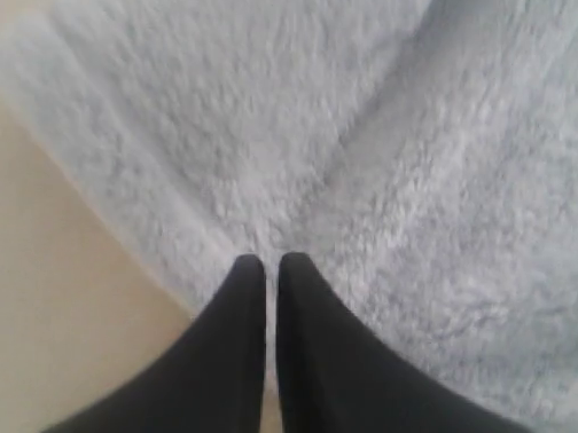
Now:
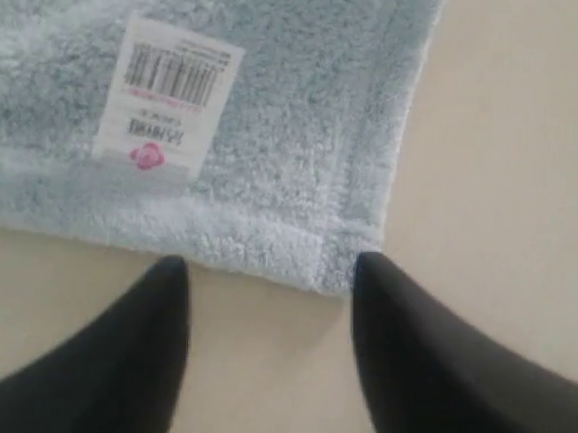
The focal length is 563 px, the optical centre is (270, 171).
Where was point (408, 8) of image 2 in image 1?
out of view
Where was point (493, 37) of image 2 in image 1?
out of view
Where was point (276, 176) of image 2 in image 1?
out of view
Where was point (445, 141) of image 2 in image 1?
out of view
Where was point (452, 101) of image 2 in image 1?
out of view
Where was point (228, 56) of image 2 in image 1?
out of view
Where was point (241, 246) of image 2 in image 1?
out of view
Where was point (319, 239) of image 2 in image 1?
out of view
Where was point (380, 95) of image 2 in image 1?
out of view
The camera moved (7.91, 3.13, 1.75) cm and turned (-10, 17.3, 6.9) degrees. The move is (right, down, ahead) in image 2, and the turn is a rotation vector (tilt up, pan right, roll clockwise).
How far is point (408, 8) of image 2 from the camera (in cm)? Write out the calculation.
Same point in image 1: out of view, so can't triangulate
Estimated depth ≈ 17.7 cm
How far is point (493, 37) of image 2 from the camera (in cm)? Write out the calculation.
Same point in image 1: out of view, so can't triangulate
Estimated depth ≈ 21.0 cm
